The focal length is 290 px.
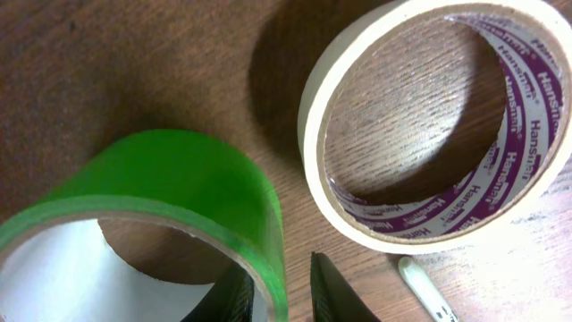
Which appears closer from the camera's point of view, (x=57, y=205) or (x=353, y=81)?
(x=57, y=205)

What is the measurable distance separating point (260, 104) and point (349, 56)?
41mm

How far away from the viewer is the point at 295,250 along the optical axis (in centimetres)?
14.0

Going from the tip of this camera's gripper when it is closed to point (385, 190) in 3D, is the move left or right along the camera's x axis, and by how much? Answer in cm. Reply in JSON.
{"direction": "right", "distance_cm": 4.5}

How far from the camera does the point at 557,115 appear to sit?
93mm

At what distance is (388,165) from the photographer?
123 millimetres

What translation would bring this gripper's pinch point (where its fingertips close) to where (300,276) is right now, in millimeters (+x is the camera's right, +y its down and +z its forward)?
(9, 24, 53)

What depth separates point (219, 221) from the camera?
0.07 meters

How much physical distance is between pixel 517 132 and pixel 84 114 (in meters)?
0.16

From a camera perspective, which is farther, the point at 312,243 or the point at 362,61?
the point at 312,243

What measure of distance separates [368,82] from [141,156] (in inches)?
3.27

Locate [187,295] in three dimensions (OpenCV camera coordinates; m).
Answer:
(-0.047, 0.066, 0.141)

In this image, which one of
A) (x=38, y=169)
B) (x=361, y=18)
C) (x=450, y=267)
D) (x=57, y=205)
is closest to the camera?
(x=57, y=205)

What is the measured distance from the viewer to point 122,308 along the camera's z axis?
5.08 inches

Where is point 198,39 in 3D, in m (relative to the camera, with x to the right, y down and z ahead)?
(-0.029, -0.042, 0.100)

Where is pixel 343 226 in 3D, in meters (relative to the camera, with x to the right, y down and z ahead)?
(0.022, 0.024, 0.104)

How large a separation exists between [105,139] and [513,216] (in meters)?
0.16

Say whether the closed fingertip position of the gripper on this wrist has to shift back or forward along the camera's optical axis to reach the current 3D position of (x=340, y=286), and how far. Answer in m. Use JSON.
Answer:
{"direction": "back", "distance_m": 0.026}

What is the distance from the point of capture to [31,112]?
4.25 inches

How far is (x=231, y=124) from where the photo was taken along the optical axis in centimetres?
11.3

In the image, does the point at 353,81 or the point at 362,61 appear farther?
the point at 353,81

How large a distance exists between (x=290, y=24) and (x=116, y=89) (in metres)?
0.07

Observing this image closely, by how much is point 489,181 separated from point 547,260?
0.08 metres

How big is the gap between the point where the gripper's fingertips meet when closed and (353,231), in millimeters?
30

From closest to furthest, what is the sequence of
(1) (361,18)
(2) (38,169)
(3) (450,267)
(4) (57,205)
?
(4) (57,205), (1) (361,18), (2) (38,169), (3) (450,267)

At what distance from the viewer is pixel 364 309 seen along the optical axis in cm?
6.0

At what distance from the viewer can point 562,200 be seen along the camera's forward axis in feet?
0.44
